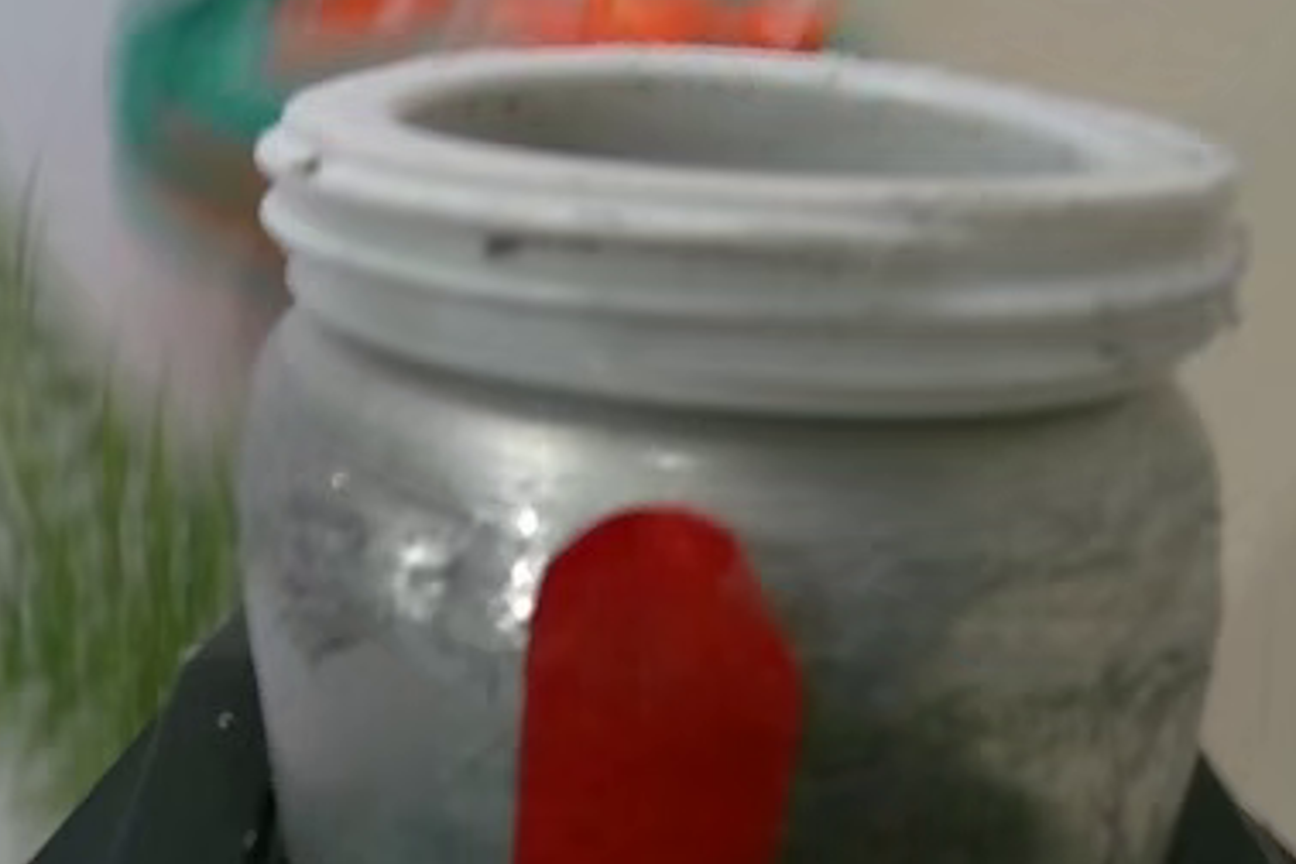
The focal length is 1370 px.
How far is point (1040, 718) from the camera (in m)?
0.06
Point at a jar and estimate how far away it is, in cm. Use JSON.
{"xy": [934, 485], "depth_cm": 5.6}
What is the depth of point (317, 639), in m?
0.06
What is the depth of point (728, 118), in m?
0.08
